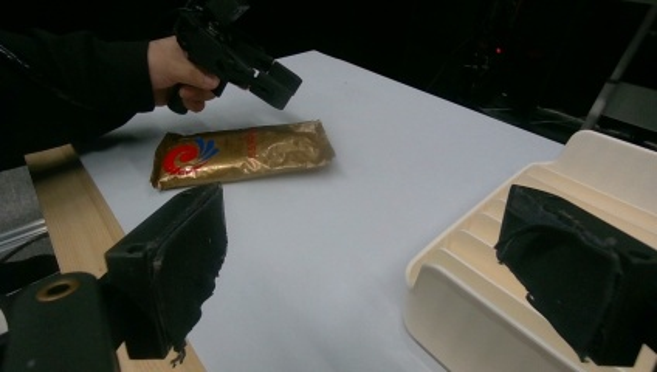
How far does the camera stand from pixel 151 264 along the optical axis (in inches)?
2.42

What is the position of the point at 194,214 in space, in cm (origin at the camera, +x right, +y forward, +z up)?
(-3.0, 7.6, -0.7)

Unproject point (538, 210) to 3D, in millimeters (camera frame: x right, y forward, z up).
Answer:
(49, 78, -6)

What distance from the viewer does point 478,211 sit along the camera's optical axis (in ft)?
0.88

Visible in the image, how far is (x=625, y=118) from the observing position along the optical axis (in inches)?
55.88

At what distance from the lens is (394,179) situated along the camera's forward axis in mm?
383

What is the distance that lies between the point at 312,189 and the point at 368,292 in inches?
5.36

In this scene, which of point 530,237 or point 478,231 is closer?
point 530,237

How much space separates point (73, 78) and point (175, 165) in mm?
128

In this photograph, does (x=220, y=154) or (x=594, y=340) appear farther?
(x=220, y=154)

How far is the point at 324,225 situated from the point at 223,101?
0.32 metres

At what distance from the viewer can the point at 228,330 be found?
0.772ft

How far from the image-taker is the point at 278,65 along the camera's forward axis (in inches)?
15.38

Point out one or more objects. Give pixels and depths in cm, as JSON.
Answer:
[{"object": "tray", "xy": [612, 166], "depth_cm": 28.8}]

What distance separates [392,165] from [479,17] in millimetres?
1410

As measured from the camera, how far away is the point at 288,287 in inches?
10.43

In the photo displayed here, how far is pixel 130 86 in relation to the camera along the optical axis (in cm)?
35.5

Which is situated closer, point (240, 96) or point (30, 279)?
point (30, 279)
